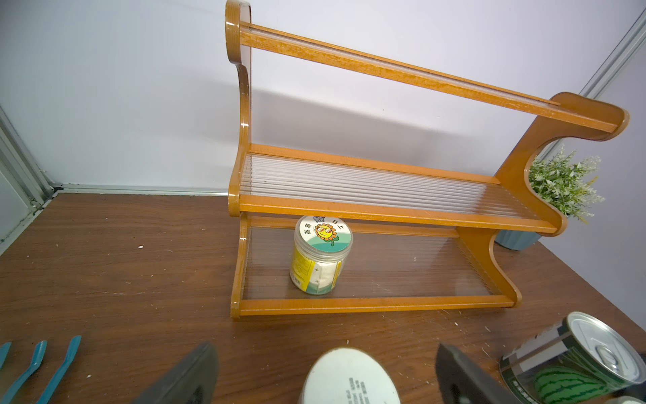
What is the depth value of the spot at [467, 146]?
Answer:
60.3cm.
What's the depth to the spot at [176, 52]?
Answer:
36.9cm.
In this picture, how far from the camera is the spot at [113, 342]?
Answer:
27.1cm.
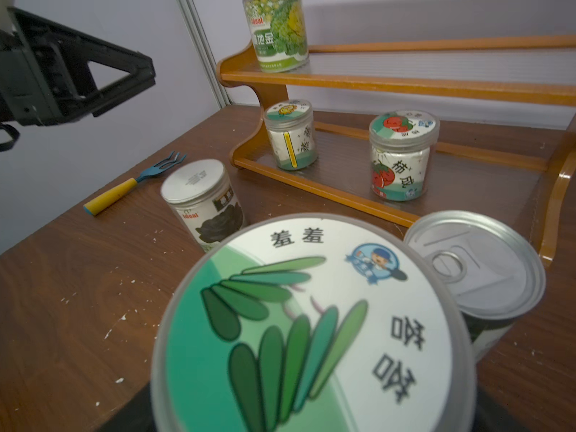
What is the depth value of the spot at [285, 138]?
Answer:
39.8cm.
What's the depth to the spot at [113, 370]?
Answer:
28.3cm.
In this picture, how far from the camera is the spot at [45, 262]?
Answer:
45.5cm.
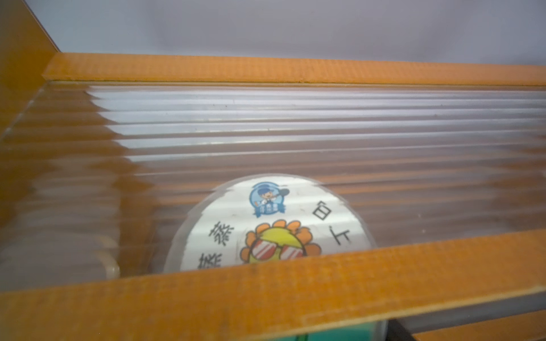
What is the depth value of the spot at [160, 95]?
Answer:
11.2cm.
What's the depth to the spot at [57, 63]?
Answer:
11.2cm.
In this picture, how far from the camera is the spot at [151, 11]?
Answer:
20.6cm.
